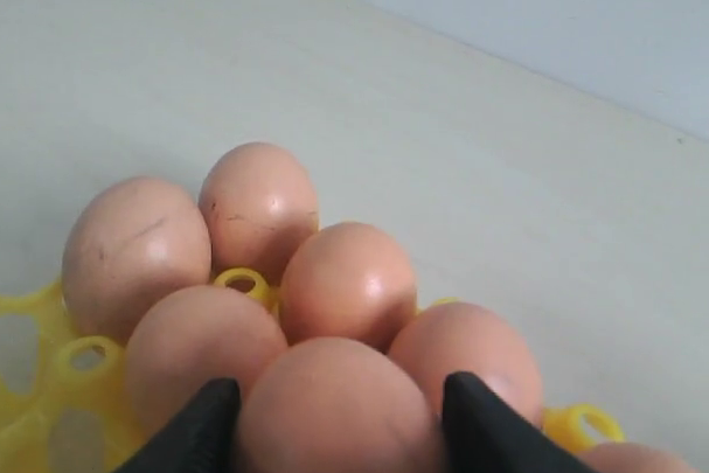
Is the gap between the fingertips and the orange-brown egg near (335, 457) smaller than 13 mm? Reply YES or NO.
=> NO
